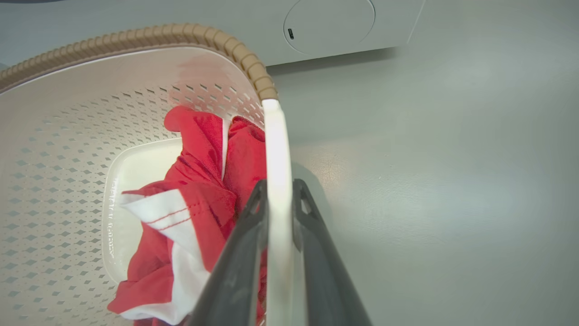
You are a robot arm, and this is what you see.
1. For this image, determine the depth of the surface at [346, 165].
about 0.246 m
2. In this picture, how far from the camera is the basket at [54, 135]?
about 0.208 m
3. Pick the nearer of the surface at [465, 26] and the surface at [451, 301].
the surface at [451, 301]
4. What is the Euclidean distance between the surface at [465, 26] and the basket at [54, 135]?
about 0.443 m
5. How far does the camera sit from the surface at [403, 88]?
about 0.244 m
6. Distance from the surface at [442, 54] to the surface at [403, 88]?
about 0.057 m
